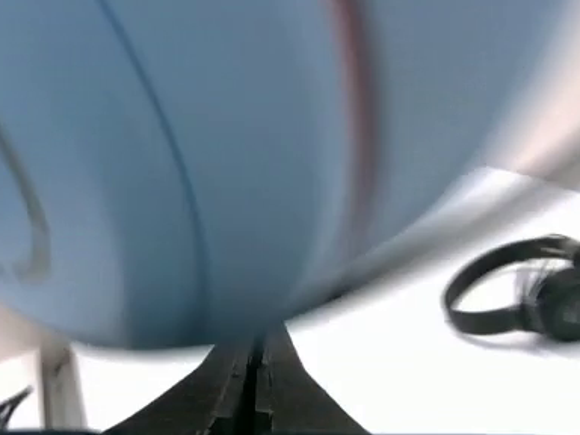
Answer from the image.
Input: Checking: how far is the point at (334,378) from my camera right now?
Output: ~57.6 centimetres.
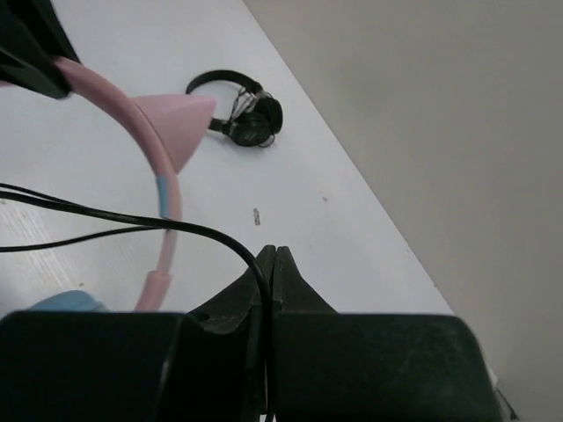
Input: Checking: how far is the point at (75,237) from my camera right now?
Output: ~42.7 centimetres.
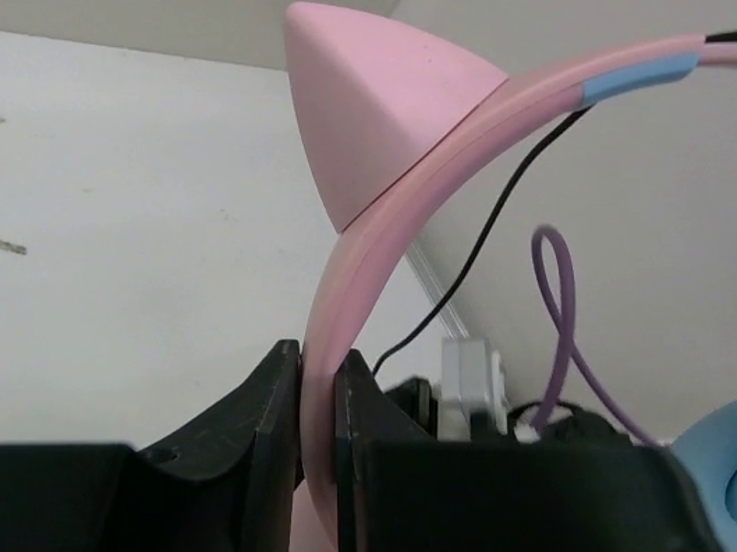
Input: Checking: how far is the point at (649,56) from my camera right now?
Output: ~11.1 centimetres.
